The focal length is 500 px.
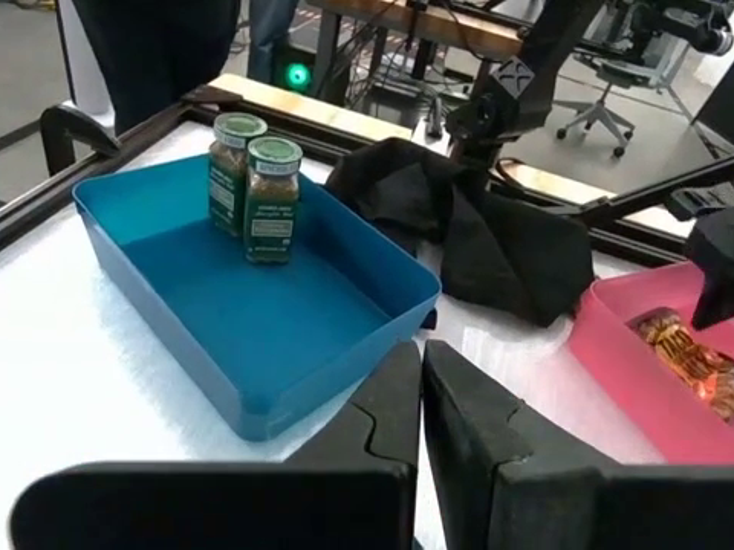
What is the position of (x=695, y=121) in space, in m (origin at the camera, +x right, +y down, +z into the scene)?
(2.755, -1.290, 4.068)

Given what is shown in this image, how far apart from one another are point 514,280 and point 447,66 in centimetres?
304.2

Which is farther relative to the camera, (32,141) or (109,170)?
(32,141)

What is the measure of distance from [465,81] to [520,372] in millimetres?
2977

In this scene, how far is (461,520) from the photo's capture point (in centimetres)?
7.3

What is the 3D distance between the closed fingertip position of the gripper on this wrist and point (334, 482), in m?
0.077

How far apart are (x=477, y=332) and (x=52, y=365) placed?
1.110 feet

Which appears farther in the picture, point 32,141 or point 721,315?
point 32,141

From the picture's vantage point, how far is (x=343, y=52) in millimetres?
1973

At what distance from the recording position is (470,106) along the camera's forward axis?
1.810ft

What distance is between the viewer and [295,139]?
644 mm

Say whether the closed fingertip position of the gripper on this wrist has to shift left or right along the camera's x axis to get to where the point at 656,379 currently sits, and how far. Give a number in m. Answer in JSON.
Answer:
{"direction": "right", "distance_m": 0.215}

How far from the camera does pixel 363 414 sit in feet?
0.228

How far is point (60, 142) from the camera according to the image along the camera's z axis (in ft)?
1.753

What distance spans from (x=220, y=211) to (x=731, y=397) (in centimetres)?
48.8

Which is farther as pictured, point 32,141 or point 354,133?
point 32,141

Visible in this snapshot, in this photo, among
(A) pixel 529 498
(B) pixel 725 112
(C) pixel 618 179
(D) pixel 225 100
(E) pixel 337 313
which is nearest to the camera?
(A) pixel 529 498

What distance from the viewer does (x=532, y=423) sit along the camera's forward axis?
0.217 feet

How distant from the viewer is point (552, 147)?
3.138 meters

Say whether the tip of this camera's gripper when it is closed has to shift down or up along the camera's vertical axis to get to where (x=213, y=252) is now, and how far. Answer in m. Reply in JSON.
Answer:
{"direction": "up", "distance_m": 0.041}

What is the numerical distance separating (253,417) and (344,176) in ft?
0.936

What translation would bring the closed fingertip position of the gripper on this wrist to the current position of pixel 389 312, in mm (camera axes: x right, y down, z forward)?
(8, 13, 336)

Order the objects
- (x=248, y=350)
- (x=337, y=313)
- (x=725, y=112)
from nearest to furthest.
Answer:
(x=248, y=350), (x=337, y=313), (x=725, y=112)

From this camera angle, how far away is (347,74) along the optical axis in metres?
2.173

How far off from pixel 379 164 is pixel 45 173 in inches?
74.27

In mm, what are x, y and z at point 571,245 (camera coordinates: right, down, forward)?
(212, -31, 509)

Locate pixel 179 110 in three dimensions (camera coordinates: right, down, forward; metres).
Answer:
(-0.236, -0.207, 0.630)
